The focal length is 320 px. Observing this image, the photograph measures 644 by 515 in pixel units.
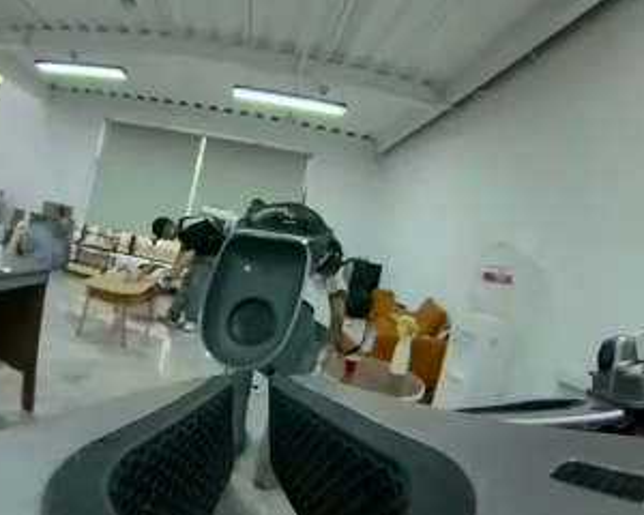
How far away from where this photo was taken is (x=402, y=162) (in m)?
4.190

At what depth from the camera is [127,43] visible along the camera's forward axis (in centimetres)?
238.4

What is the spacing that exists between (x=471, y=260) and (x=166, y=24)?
337.1cm

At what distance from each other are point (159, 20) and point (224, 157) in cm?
212.5

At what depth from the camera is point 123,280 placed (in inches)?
100.28

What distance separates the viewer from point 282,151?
439.8 cm

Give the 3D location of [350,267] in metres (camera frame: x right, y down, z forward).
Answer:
(0.384, 0.129, 4.373)

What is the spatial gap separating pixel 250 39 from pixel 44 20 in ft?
7.154

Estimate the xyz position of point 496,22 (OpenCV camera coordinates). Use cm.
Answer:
(136.2, -164.6, 197.2)

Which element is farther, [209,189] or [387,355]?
[209,189]

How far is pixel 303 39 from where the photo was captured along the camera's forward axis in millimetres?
2480

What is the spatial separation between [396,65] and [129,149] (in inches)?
139.75

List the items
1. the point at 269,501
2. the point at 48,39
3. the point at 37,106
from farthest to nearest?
1. the point at 37,106
2. the point at 48,39
3. the point at 269,501

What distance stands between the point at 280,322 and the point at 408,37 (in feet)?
8.280

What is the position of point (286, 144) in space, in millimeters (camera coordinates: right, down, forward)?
(-464, -1581, 4387)

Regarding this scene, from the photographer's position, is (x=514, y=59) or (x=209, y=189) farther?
(x=209, y=189)

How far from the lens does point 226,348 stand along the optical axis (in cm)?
98.3

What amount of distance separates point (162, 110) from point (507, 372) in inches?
187.80

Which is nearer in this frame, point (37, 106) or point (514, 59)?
point (514, 59)

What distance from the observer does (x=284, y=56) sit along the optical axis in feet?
8.852

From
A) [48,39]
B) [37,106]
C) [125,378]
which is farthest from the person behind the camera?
[37,106]

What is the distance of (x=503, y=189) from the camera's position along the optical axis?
2.381 m

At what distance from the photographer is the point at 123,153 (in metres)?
3.808
